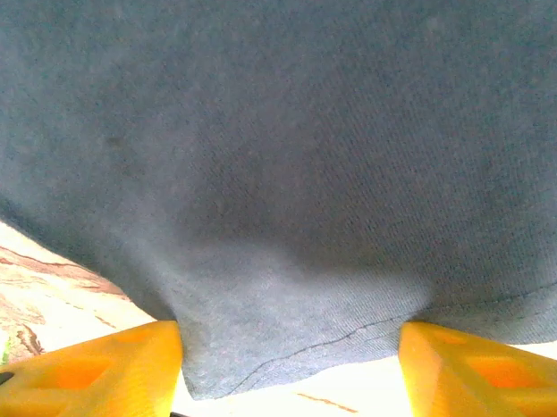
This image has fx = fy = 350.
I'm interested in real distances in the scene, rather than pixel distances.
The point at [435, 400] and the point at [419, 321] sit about 1.9 cm from each other.
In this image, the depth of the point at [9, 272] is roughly 9.5 cm.
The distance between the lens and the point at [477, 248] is 7.1 cm.
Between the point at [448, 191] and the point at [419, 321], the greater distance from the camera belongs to the point at [419, 321].
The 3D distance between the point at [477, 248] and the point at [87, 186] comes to 8.2 cm.
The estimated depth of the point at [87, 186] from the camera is 7.4 cm.
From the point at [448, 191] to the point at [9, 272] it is 11.1 cm.
